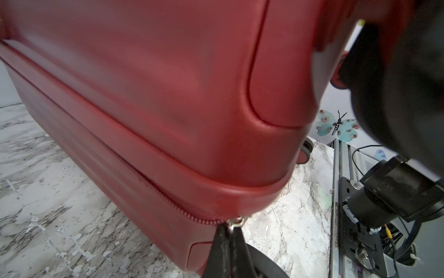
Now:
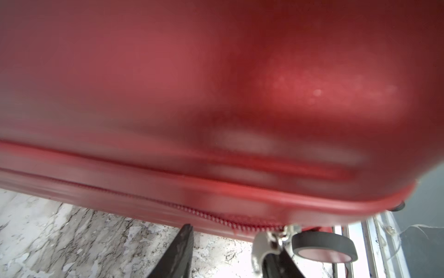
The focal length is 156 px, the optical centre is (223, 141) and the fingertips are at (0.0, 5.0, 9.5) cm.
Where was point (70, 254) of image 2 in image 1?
[110, 244]
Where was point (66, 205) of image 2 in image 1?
[112, 203]
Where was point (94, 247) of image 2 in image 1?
[128, 243]
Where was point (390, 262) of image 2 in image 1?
out of view
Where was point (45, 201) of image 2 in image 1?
[99, 196]
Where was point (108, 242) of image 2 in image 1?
[138, 242]
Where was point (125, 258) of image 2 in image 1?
[149, 259]
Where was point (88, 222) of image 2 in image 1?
[126, 221]
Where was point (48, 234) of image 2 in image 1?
[97, 222]
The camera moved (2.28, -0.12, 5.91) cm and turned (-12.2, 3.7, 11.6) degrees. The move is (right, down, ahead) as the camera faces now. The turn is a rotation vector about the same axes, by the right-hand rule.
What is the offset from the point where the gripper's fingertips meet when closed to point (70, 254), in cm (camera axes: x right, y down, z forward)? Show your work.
Same point in image 1: (110, 244)
Lens distortion: small
Without the rotation = (110, 244) rotated by (12.2, -3.7, -11.6) degrees = (127, 224)
Disparity in x = 127 − 70 = 57 px
Pixels from centre = 127 − 223 = -96 px
Depth = (focal length × move right − pixels from centre × move ahead) ÷ disparity = (156 × 2.28 − (-96) × 5.91) ÷ 57 = (355.68 − (-567.36)) ÷ 57 = 923.04 ÷ 57 = 16.2 cm
Right of the camera ≈ -16.1 cm
Down from the camera ≈ 11.0 cm
From the fingertips = (right, down, depth) − fingertips = (-16.1, 11.0, 16.2) − (0.0, 5.0, 9.5) = (-16.1, 6.0, 6.7) cm
Between the fingers? no
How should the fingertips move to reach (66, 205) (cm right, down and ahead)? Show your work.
Same point in image 1: (112, 203)
Lens distortion: small
Without the rotation = (112, 203) rotated by (12.2, -3.7, -11.6) degrees = (117, 190)
Disparity in x = 117 − 66 = 51 px
Pixels from centre = 117 − 223 = -106 px
Depth = (focal length × move right − pixels from centre × move ahead) ÷ disparity = (156 × 2.28 − (-106) × 5.91) ÷ 51 = (355.68 − (-626.46)) ÷ 51 = 982.14 ÷ 51 = 19.3 cm
Right of the camera ≈ -19.7 cm
Down from the camera ≈ 7.4 cm
From the fingertips = (right, down, depth) − fingertips = (-19.7, 7.4, 19.3) − (0.0, 5.0, 9.5) = (-19.7, 2.4, 9.8) cm
Between the fingers? no
